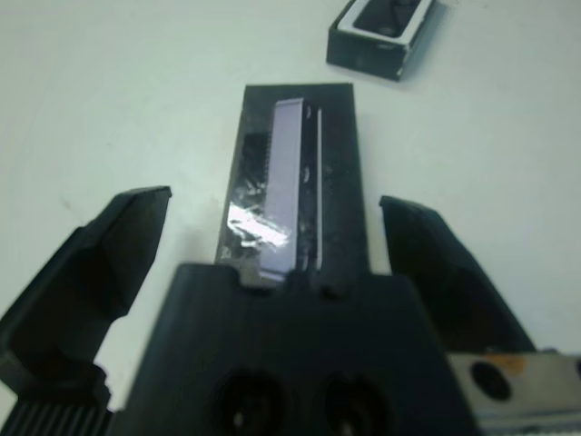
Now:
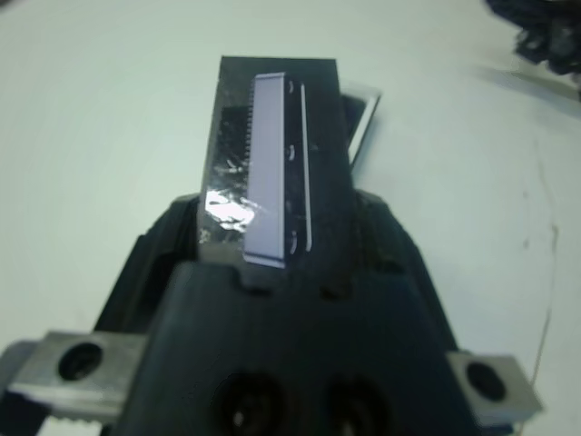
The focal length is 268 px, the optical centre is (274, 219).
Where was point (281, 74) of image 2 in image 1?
moved
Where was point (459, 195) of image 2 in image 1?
[563, 87]
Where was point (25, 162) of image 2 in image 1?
[34, 61]
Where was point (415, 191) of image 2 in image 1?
[502, 79]
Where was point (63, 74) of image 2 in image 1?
out of view
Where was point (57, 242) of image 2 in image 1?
[54, 134]
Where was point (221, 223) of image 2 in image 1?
moved
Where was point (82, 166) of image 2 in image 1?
[88, 61]
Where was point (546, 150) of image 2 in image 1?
out of view
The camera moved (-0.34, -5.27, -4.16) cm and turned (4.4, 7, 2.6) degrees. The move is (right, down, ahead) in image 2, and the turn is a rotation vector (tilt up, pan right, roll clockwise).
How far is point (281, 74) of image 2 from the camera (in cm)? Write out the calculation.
Same point in image 1: it moved, so can't triangulate
Estimated depth: about 11.5 cm
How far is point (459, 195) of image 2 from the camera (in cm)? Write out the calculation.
Same point in image 1: (563, 87)
Lens distortion: too large to triangulate
Estimated depth: about 21.5 cm
